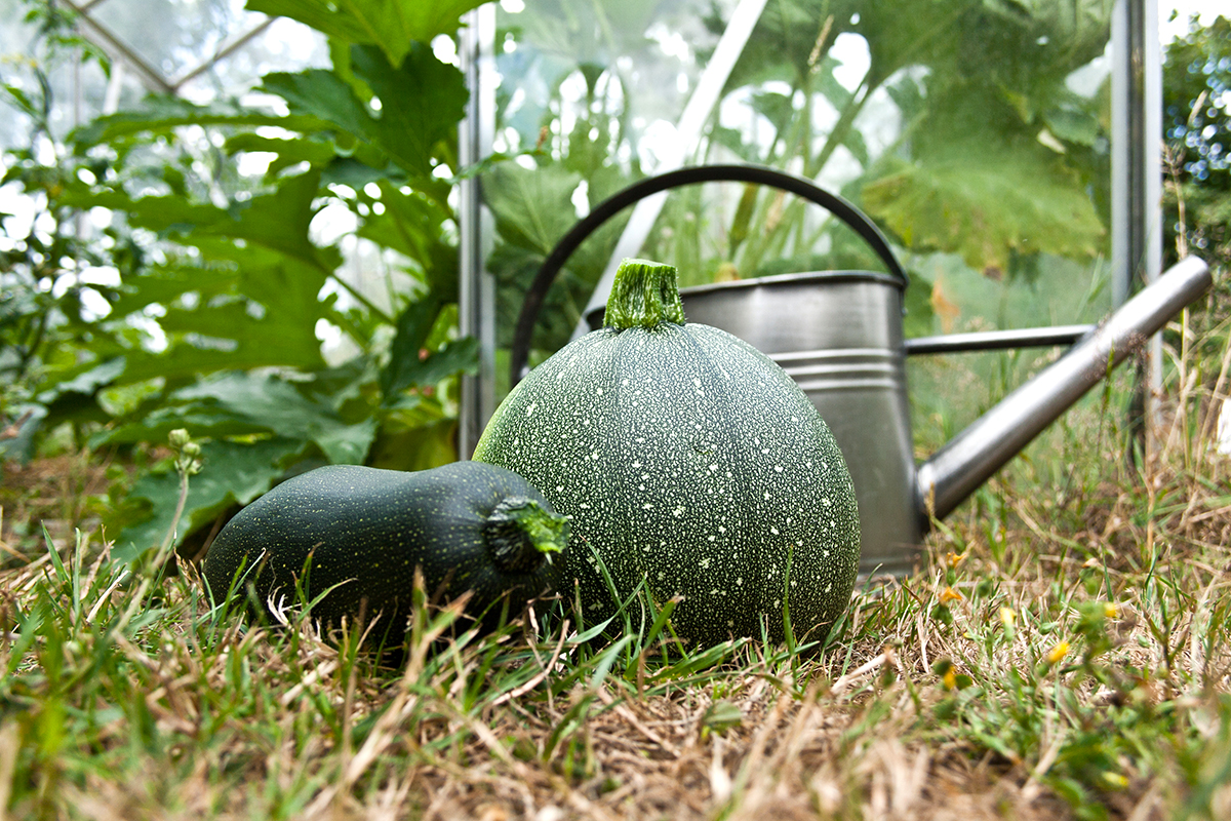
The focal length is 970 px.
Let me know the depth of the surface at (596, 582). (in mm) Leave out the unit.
521
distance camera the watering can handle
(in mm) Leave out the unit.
790
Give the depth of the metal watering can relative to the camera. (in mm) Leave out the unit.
739
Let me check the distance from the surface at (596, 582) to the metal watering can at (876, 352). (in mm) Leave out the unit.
332
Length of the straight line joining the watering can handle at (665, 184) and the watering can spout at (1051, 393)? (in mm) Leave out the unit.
347
